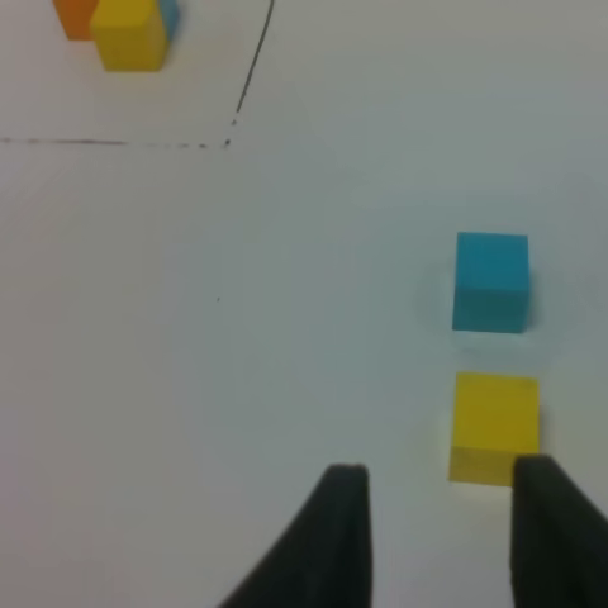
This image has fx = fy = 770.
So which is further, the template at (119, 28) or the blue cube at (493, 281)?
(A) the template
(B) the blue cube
A
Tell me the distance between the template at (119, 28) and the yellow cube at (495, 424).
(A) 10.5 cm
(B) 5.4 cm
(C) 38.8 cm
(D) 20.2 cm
C
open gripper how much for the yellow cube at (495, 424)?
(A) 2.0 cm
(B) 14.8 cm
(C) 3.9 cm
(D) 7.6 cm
C
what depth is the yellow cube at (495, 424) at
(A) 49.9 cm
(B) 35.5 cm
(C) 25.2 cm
B
